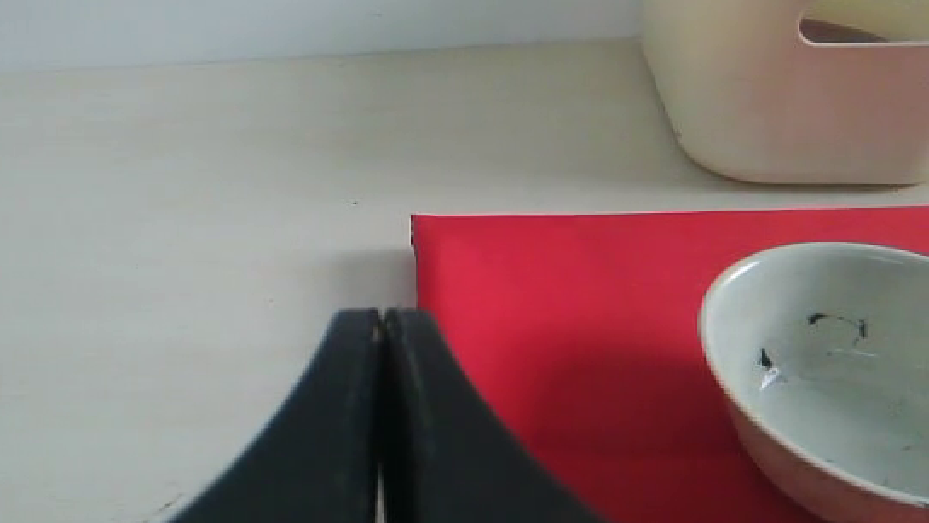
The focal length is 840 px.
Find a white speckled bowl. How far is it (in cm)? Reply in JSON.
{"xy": [827, 372], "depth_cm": 34.0}
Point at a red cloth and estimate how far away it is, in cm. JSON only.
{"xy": [554, 321], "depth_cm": 37.9}
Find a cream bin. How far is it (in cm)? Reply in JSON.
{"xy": [776, 31], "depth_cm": 42.5}
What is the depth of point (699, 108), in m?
0.49
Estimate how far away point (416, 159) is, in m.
0.54
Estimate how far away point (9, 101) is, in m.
0.66
